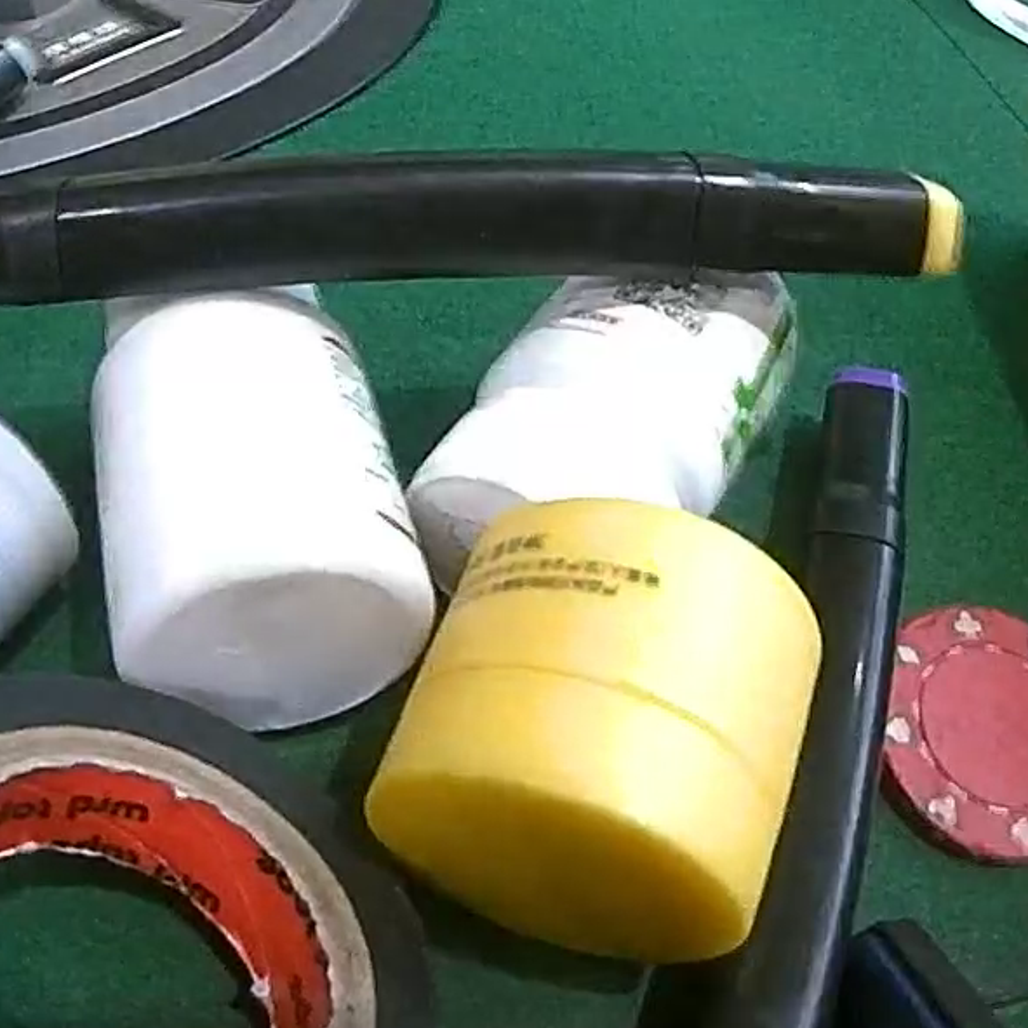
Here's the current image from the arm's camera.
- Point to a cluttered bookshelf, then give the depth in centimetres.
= not in the image
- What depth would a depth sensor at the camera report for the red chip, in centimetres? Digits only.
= 12.7
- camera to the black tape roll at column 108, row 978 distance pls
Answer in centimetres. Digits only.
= 11.4
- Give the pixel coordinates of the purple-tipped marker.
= column 778, row 952
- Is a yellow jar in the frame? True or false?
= true
